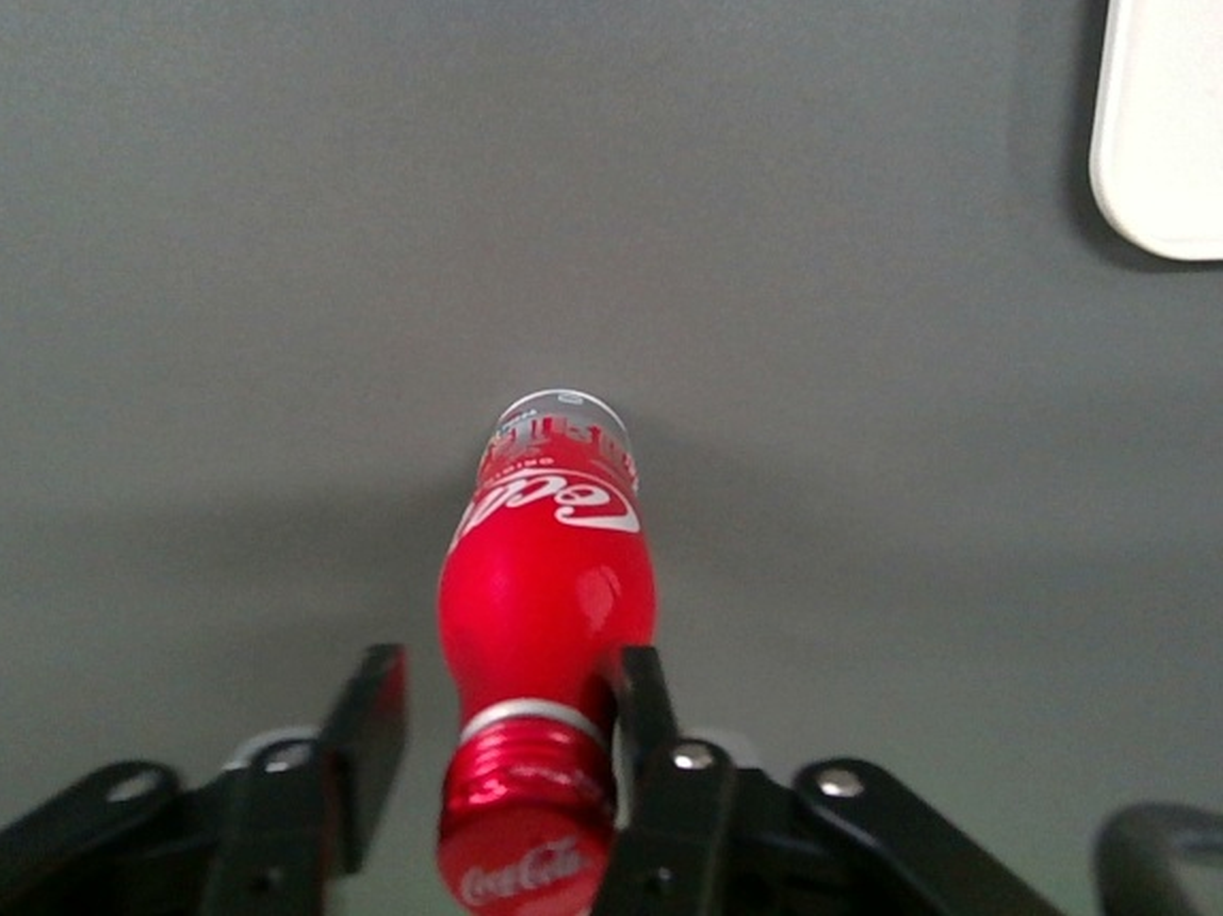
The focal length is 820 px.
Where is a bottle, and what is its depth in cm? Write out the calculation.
Location: (548, 580)
Edge pixels: (443, 652), (616, 653)
Size in the image = √((616 − 443)² + (653 − 652)²) = 173 px
True size ≈ 3.4 cm
Depth = focal length × true size / size in the image = 820 × 3.4 / 173 = 16.1 cm
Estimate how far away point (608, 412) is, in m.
0.28
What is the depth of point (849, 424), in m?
0.29
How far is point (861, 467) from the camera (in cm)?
29.2
